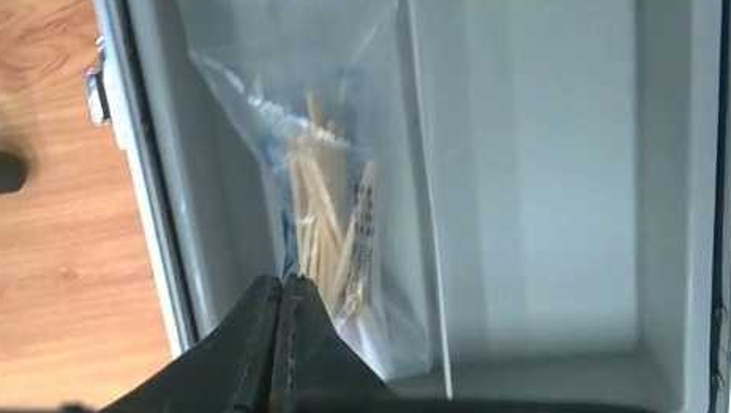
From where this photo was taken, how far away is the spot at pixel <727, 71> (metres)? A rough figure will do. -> ~0.17 metres
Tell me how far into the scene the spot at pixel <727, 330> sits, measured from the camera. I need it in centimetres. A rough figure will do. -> ~19 centimetres
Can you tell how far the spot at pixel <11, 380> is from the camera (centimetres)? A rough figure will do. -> ~34 centimetres
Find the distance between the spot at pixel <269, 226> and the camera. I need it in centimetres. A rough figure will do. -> ~21 centimetres
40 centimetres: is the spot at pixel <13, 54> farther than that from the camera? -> no
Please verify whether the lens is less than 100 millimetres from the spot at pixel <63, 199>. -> no
